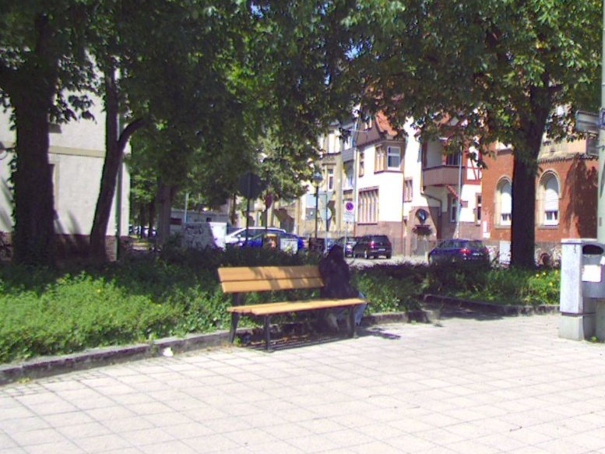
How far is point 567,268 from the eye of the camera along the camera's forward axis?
10347mm

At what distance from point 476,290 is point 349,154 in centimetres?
5292

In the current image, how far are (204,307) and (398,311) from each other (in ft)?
10.8

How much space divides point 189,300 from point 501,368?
3511mm

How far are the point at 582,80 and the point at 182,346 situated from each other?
9.36 metres

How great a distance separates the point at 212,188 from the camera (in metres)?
63.2

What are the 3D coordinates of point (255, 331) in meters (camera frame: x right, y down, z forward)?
(-0.53, 1.15, 8.85)

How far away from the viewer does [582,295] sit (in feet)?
33.5

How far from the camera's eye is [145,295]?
829 cm

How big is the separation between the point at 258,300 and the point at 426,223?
161 feet

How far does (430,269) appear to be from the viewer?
1689 cm

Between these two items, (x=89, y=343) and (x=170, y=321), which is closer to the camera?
(x=89, y=343)

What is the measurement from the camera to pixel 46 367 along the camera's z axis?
6.51 meters

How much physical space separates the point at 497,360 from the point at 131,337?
3.78 metres

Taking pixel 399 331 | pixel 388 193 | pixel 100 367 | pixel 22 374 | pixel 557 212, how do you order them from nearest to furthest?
pixel 22 374 < pixel 100 367 < pixel 399 331 < pixel 557 212 < pixel 388 193

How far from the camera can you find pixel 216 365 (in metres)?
7.18

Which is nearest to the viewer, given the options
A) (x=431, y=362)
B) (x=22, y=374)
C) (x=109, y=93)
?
(x=22, y=374)

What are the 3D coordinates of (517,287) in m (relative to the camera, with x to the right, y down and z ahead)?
(3.86, 1.05, 13.66)

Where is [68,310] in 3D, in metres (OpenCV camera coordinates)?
(-2.28, 0.79, 7.65)

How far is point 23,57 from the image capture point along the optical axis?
12.0 metres

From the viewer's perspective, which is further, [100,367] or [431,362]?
[431,362]

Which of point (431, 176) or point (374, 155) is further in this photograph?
point (374, 155)

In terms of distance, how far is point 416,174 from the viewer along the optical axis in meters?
57.8
